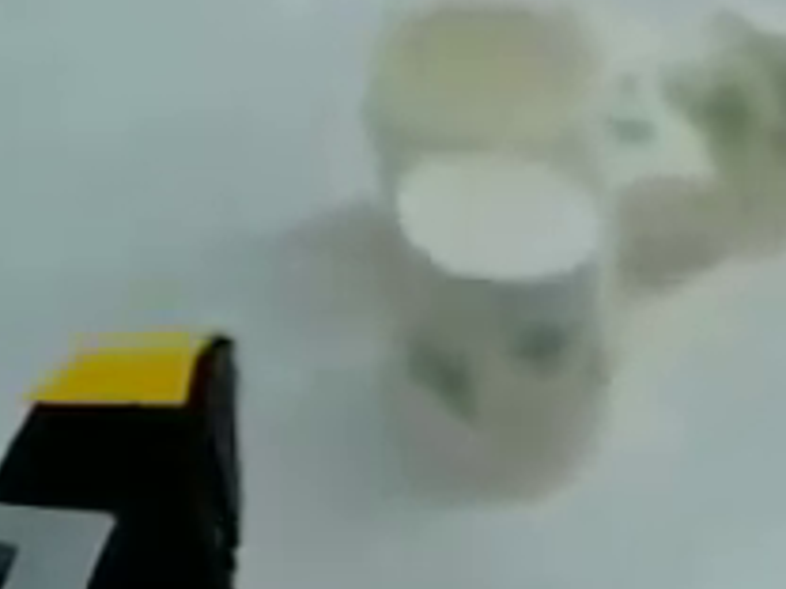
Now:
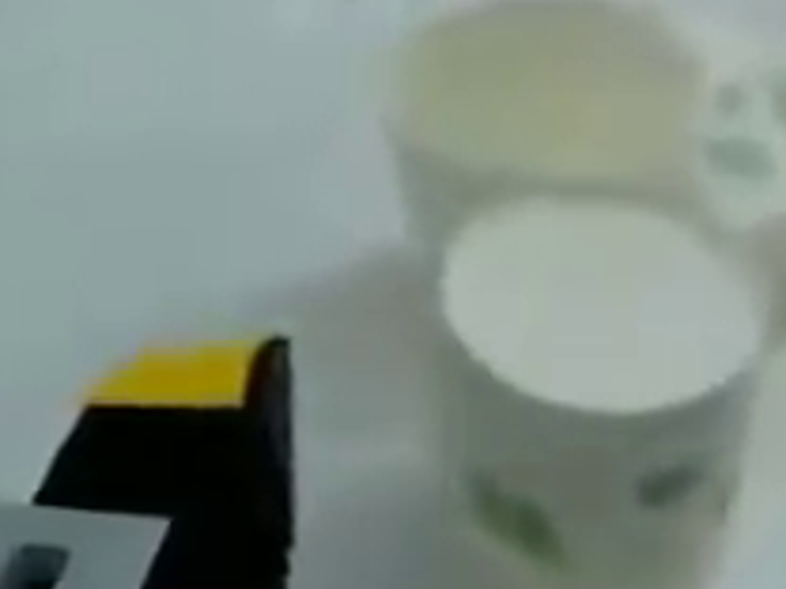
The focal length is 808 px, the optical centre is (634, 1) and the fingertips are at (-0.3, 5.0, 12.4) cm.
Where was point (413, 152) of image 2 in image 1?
[384, 126]
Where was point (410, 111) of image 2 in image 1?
[380, 92]
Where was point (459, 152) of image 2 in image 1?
[416, 126]
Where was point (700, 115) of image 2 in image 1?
[602, 96]
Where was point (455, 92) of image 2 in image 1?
[415, 81]
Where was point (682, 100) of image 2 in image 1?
[589, 84]
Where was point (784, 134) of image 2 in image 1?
[669, 113]
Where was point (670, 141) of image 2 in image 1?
[579, 116]
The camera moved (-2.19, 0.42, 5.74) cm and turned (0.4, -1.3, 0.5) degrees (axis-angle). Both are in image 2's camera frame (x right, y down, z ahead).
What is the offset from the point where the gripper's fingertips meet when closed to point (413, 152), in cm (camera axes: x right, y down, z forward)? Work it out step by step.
Same point in image 1: (384, 126)
Lens distortion: too large to triangulate
Depth ≈ 17.7 cm
Right of the camera ≈ -5.0 cm
Down from the camera ≈ 3.5 cm
From the fingertips = (right, down, depth) - fingertips = (-5.0, 3.5, 17.7) - (-0.3, 5.0, 12.4) = (-4.7, -1.5, 5.3) cm
Is that point where the fingertips would close? no
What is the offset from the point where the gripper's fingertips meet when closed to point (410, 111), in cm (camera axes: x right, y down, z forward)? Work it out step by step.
Same point in image 1: (380, 92)
Lens distortion: too large to triangulate
Depth ≈ 18.3 cm
Right of the camera ≈ -5.3 cm
Down from the camera ≈ 2.6 cm
From the fingertips = (right, down, depth) - fingertips = (-5.3, 2.6, 18.3) - (-0.3, 5.0, 12.4) = (-5.0, -2.4, 5.9) cm
Is that point where the fingertips would close? no
